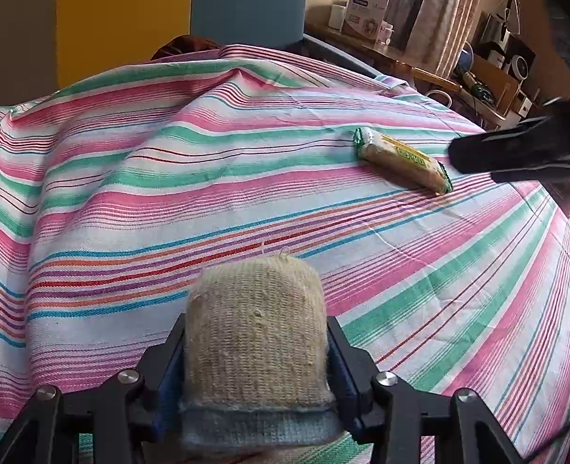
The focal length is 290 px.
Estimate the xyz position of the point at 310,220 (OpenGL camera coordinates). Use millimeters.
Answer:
(17, 7, -188)

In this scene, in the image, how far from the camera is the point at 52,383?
0.071 metres

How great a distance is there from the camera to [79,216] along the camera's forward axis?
0.424 feet

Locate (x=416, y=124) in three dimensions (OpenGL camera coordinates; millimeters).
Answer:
(207, 167, -396)

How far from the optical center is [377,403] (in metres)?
0.070

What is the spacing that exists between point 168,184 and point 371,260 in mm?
139

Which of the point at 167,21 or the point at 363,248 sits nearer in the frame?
the point at 363,248

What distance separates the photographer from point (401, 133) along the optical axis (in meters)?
0.347

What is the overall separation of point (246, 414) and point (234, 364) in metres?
0.016

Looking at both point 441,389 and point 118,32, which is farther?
point 118,32

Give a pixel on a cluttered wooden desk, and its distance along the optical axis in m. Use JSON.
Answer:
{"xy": [438, 81], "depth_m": 0.875}

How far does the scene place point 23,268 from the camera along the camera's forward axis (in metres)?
0.105

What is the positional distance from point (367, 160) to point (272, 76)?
172 millimetres

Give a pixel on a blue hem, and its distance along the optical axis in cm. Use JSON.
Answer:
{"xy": [261, 429], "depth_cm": 6.9}

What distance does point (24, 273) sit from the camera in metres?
0.103

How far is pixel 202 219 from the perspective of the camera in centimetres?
16.4

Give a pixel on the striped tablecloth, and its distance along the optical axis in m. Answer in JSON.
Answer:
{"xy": [169, 218], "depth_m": 0.157}

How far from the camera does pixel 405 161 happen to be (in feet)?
0.836

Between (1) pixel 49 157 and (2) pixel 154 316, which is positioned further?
(1) pixel 49 157

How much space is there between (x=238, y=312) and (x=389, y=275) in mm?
118
